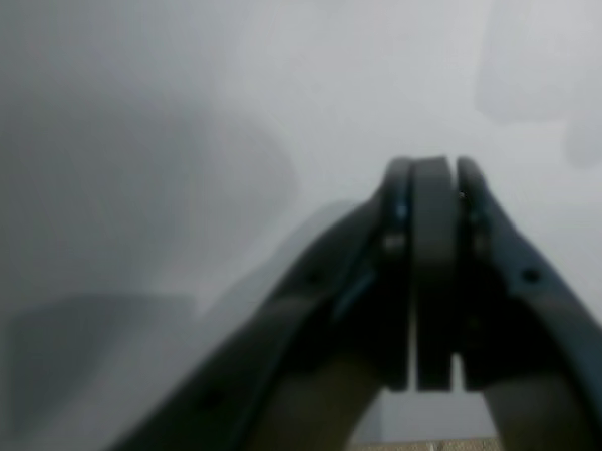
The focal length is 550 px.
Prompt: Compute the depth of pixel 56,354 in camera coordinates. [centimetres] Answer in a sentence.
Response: Pixel 56,354 appears at a camera distance of 16.3 cm.

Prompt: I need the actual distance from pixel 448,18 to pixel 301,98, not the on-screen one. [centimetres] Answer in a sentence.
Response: As the crow flies, pixel 448,18 to pixel 301,98 is 4.3 cm.

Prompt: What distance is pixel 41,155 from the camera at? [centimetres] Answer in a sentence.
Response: The z-distance from the camera to pixel 41,155 is 15.6 cm.

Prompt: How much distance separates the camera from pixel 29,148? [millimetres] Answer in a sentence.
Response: From the lens, pixel 29,148 is about 156 mm away.

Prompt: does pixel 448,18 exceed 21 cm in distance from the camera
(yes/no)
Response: no

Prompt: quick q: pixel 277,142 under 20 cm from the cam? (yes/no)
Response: yes

